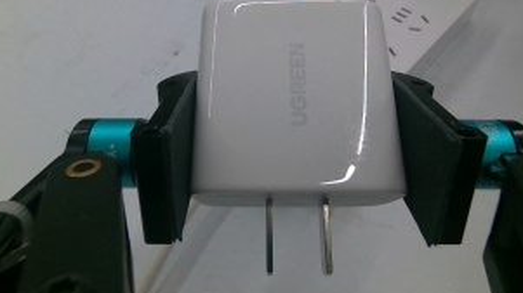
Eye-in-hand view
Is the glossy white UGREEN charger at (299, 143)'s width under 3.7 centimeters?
No
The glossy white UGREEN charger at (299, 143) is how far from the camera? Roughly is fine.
Approximately 9 centimeters.
